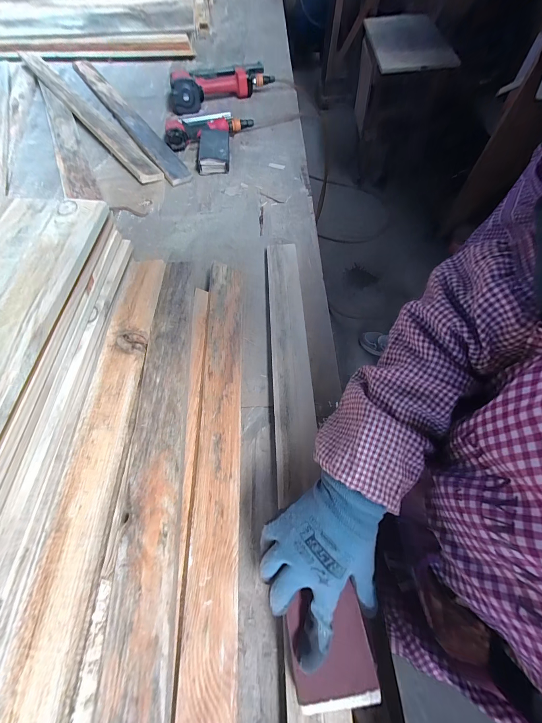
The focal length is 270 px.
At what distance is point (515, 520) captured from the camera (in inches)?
6.75

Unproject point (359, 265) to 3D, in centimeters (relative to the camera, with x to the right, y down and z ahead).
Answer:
(44.9, -48.3, 137.4)

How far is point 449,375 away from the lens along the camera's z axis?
235 millimetres

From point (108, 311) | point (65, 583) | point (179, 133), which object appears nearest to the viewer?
point (65, 583)

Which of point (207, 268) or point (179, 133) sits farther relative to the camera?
point (179, 133)

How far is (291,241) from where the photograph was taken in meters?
0.58

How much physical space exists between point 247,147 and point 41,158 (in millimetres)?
557

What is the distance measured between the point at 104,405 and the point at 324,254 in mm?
1283

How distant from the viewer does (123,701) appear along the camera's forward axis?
0.750 feet

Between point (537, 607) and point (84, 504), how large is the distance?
1.259 feet

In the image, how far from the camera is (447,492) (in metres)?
0.22

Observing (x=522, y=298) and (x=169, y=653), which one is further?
(x=169, y=653)

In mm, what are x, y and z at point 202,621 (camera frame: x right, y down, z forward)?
(-69, 260, 272)

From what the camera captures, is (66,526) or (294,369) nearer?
(66,526)

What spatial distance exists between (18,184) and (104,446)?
783 millimetres

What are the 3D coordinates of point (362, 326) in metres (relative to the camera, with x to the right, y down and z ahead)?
(0.395, -0.149, 1.167)

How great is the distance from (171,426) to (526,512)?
1.086 ft

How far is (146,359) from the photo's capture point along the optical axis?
0.39 meters

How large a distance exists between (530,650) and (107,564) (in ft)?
1.17

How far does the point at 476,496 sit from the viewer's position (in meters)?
0.20

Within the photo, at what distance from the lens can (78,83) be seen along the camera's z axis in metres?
0.91

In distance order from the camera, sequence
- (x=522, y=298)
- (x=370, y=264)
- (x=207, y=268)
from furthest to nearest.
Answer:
(x=370, y=264)
(x=207, y=268)
(x=522, y=298)

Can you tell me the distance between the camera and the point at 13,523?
268 millimetres
